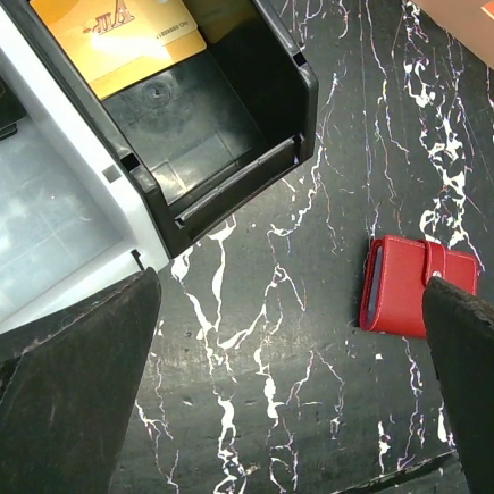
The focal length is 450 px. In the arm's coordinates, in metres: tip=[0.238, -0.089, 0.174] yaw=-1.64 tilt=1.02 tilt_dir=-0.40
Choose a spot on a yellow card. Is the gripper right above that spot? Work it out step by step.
Yellow card: pixel (122, 22)
Spot straight below the gripper: (176, 266)
Gap right in the image: about -0.041 m
Gap up in the image: about 0.152 m
Image right, in the arm's axes = (cos(yaw), sin(yaw)) = (cos(-1.64), sin(-1.64)) = (-0.069, -0.998)
Image up, in the arm's axes = (-sin(yaw), cos(yaw)) = (0.998, -0.069)
Move = gap right * image right + gap up * image up = -0.041 * (-0.069, -0.998) + 0.152 * (0.998, -0.069) = (0.155, 0.030) m
New position = tip + move = (0.238, -0.089) + (0.155, 0.030) = (0.393, -0.059) m
Length of the move = sqrt(0.155^2 + 0.030^2) = 0.158 m
Lined up (within 0.02 m)? 0.158 >= 0.02, so no
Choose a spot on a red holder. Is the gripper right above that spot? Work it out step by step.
Red holder: pixel (407, 261)
Spot straight below the gripper: (176, 266)
Gap right in the image: about 0.175 m
Gap up in the image: about 0.003 m
Image right, in the arm's axes = (cos(yaw), sin(yaw)) = (cos(-1.64), sin(-1.64)) = (-0.069, -0.998)
Image up, in the arm's axes = (-sin(yaw), cos(yaw)) = (0.998, -0.069)
Move = gap right * image right + gap up * image up = 0.175 * (-0.069, -0.998) + 0.003 * (0.998, -0.069) = (-0.009, -0.175) m
New position = tip + move = (0.238, -0.089) + (-0.009, -0.175) = (0.229, -0.264) m
Length of the move = sqrt((-0.009)^2 + (-0.175)^2) = 0.175 m
Lined up (within 0.02 m)? 0.175 >= 0.02, so no
